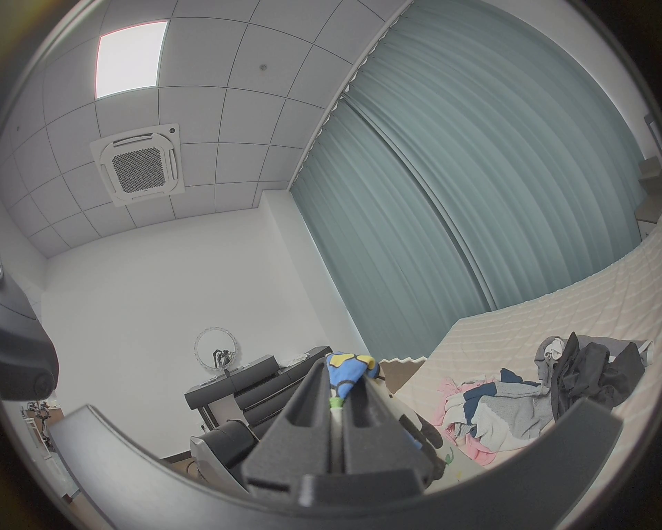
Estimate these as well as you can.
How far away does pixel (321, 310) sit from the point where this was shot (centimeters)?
217.7 cm
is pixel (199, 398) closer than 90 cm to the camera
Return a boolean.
false
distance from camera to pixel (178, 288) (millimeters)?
1734 mm
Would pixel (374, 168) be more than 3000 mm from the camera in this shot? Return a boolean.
false
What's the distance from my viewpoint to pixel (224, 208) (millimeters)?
2453 mm
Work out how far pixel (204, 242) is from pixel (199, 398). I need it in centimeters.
189.2 cm
